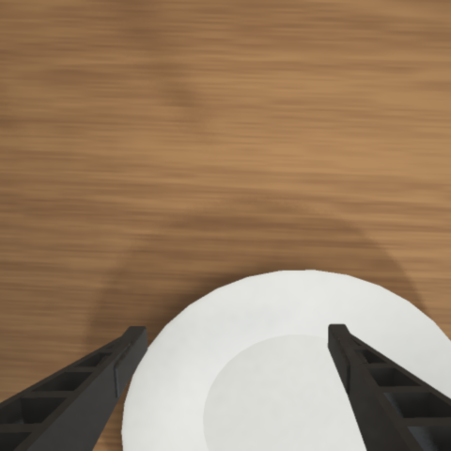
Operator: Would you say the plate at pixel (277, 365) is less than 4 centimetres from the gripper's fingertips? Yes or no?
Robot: no
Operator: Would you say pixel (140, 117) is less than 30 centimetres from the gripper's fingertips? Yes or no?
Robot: yes
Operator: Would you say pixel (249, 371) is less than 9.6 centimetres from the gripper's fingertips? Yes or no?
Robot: yes
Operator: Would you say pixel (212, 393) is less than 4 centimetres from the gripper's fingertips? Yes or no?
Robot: no
